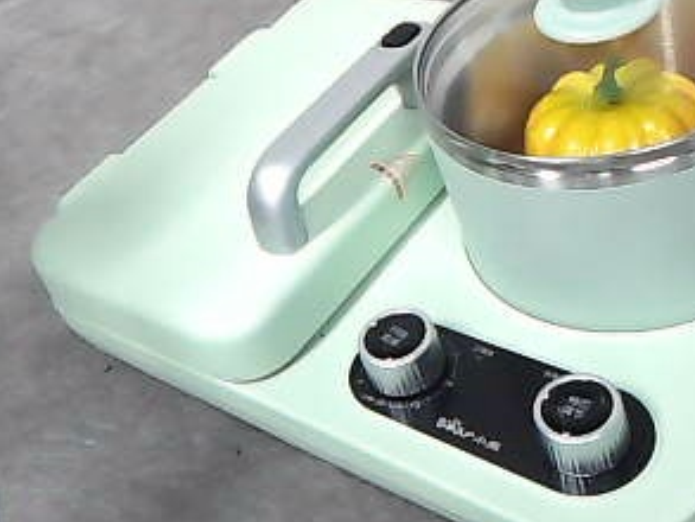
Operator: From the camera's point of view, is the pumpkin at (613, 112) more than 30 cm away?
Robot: yes
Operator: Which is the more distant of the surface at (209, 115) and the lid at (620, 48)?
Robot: surface at (209, 115)
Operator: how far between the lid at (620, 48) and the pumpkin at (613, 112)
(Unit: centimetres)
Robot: 2.7
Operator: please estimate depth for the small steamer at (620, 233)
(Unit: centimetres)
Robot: 38.8
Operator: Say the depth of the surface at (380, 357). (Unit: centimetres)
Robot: 43.0
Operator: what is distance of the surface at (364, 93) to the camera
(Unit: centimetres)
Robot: 47.9
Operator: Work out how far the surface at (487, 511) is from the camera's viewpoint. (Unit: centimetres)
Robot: 38.9
